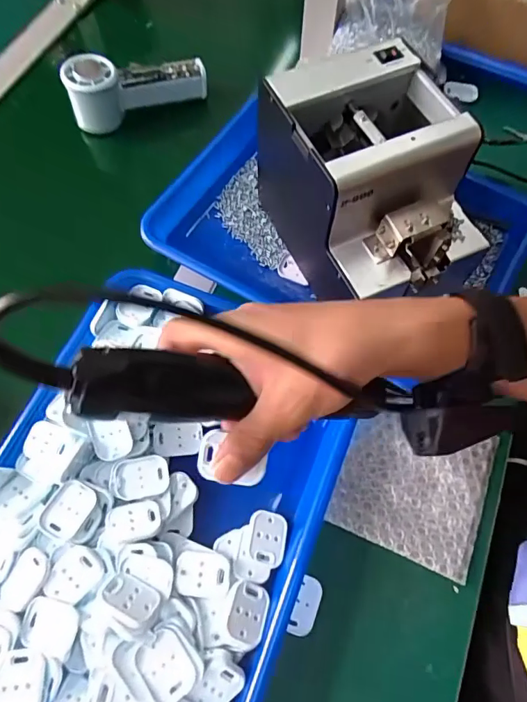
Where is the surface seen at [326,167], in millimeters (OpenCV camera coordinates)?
(43, -126, 324)

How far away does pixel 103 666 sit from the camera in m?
0.30

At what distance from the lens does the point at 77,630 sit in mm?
316

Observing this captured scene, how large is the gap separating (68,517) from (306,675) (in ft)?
0.67

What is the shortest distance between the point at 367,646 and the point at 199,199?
1.380ft

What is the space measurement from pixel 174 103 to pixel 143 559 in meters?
0.47

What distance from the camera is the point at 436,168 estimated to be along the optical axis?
0.36 m

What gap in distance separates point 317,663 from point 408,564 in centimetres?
9.8

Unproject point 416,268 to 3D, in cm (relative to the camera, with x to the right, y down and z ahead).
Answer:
(12.2, -6.6, 37.7)

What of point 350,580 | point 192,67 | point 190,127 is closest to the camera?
point 350,580

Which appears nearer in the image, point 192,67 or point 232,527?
point 232,527

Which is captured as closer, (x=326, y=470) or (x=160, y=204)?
(x=326, y=470)

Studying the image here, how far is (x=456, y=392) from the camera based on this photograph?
0.906 ft

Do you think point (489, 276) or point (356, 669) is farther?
point (489, 276)

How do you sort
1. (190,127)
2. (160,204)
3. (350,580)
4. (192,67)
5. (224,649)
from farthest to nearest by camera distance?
1. (190,127)
2. (192,67)
3. (160,204)
4. (350,580)
5. (224,649)

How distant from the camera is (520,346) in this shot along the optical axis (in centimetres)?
25.4

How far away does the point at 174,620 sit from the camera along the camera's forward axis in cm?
32.3

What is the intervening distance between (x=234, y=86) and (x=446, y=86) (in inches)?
24.42

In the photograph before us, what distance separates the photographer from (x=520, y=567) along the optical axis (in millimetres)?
346

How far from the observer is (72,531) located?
0.34 meters

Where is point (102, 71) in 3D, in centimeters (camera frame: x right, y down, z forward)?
(-16.6, -28.9, 48.8)

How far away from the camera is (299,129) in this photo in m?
0.34

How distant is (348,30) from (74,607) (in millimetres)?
605
